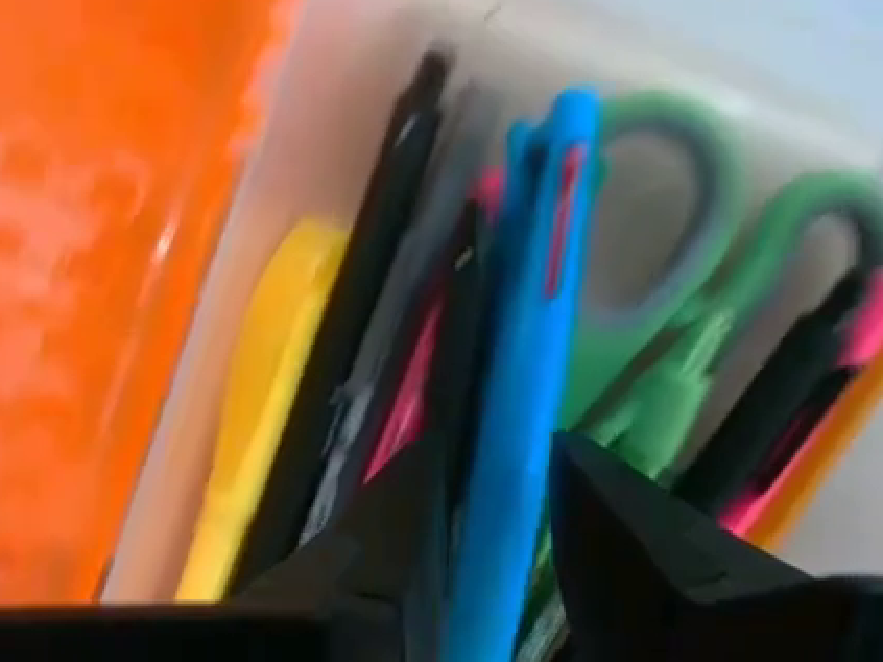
1. Sideways move to line up with the yellow marker, please.
left: 44 mm
2. Question for the scene: gripper goes 10 mm ahead in its facing direction — is the yellow marker still beyond it? Reply YES or NO.
YES
3. how far is the blue pen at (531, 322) in front of gripper along the direction its pointing
9 mm
4. how far left or right do the fingers have to go to be in line with the blue pen
right: 6 mm
5. How far is the blue pen from the tool's pointing line, up or down, in the wrist camera image?
up: 20 mm
